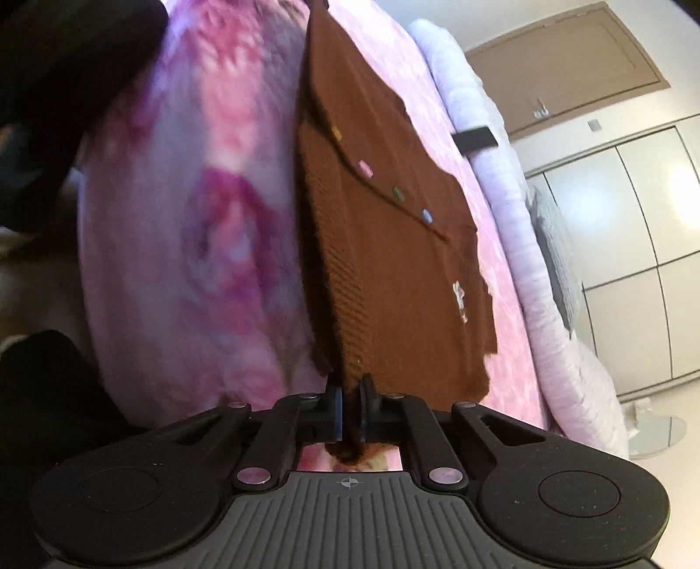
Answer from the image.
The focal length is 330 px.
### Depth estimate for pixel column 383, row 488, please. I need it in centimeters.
5.6 centimeters

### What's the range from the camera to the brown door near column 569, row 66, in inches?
54.2 inches

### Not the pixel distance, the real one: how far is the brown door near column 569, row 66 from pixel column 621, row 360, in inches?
78.4 inches

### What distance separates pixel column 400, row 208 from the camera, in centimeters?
29.3 centimeters

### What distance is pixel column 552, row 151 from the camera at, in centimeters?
173.7 centimeters

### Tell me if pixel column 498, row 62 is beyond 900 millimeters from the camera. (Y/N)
Y

